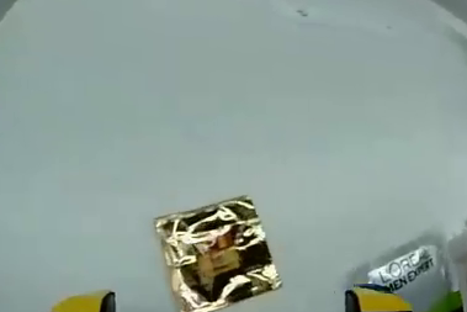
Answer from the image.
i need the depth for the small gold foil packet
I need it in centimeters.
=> 15.3
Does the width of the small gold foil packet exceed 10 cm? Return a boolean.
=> false
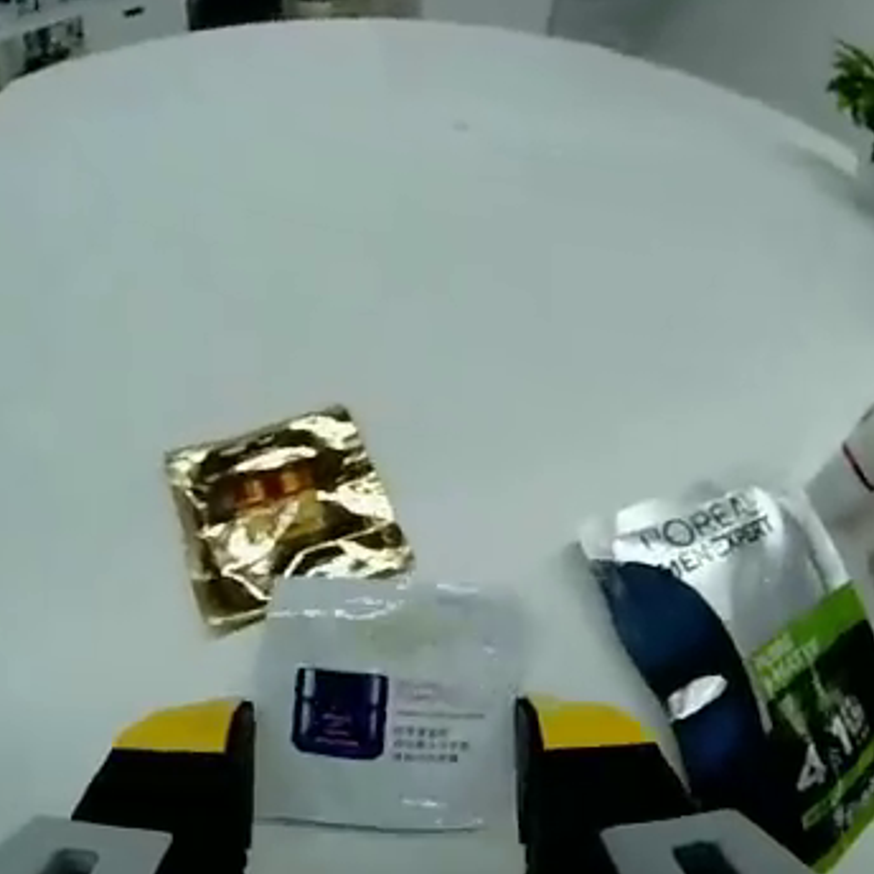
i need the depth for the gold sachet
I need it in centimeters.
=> 16.3
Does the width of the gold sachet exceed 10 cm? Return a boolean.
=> false
